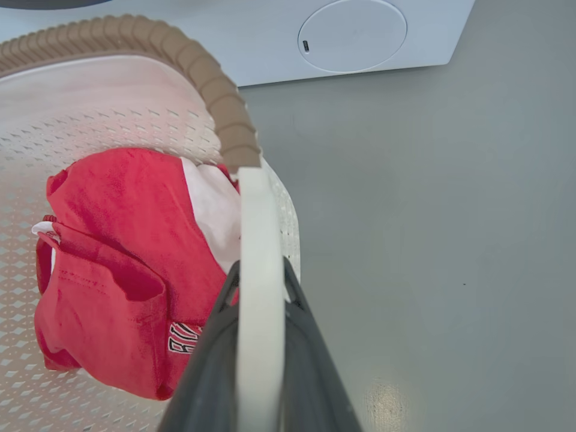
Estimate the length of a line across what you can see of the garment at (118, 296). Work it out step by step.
Real span ≈ 14.5 cm
Edges: (94, 377), (162, 154)
Span in the image = √((162 − 94)² + (377 − 154)²) = 233 px
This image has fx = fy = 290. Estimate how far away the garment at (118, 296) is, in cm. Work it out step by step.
Distance from the camera = focal length × real span ÷ span in the image = 290 × 14.5 ÷ 233 = 18.0 cm
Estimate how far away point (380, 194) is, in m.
0.356
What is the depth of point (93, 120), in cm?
17.1
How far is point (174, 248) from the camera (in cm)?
17.1
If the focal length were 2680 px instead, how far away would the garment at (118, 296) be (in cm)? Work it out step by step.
Distance from the camera = focal length × real span ÷ span in the image = 2680 × 14.5 ÷ 233 = 166.8 cm
